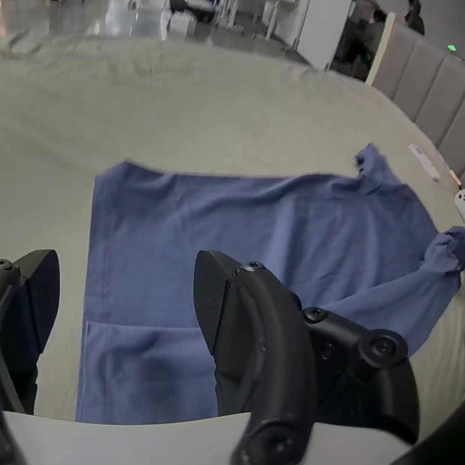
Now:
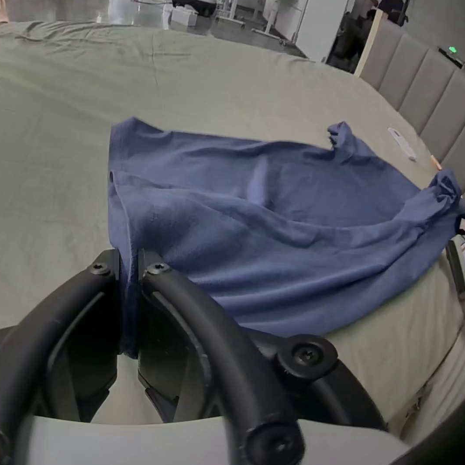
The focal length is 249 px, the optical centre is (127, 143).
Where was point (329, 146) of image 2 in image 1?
[356, 174]
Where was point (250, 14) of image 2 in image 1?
[249, 20]
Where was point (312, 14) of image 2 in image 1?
[314, 18]
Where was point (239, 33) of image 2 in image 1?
[240, 40]
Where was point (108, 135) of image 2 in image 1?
[92, 192]
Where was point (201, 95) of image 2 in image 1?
[211, 123]
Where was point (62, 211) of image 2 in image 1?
hidden
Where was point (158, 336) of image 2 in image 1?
on the gripper
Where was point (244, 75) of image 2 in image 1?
[257, 93]
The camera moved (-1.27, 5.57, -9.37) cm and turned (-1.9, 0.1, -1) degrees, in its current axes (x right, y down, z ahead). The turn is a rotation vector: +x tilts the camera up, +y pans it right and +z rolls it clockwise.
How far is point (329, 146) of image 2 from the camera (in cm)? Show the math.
Match in image 1: (356, 174)
Lens distortion: too large to triangulate
Estimated depth ≈ 41.7 cm
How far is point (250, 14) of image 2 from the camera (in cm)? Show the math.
Match in image 1: (249, 20)
Lens distortion: too large to triangulate
Estimated depth ≈ 419.1 cm
